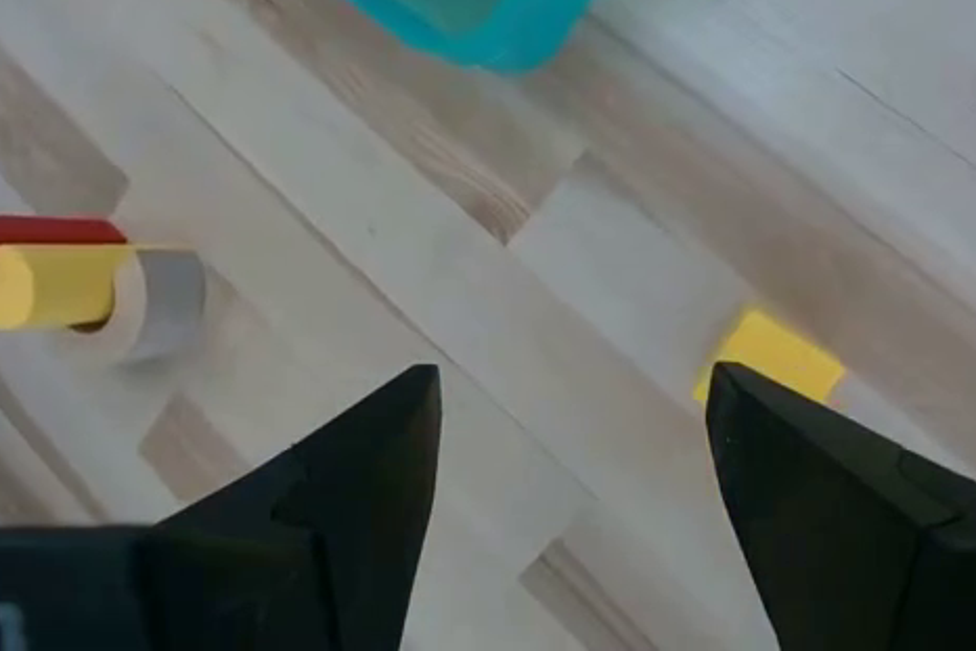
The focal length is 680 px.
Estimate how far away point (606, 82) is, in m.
0.222
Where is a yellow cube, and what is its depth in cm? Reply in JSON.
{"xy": [763, 346], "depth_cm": 20.8}
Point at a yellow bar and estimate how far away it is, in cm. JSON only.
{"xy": [40, 283], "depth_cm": 22.7}
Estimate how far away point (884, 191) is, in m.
0.199
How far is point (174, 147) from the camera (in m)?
0.278
